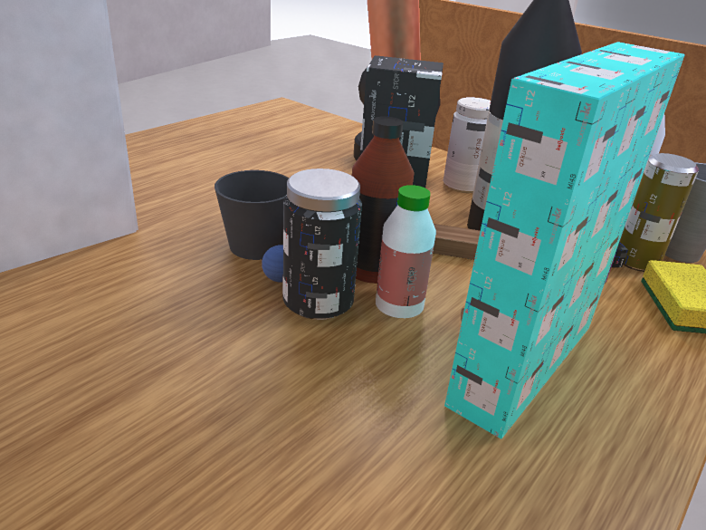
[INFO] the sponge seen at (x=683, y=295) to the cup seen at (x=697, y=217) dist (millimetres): 141
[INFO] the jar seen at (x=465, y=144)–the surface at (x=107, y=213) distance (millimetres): 481
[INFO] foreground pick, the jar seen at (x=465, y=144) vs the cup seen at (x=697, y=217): cup
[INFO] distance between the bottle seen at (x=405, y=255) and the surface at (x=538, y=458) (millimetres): 212
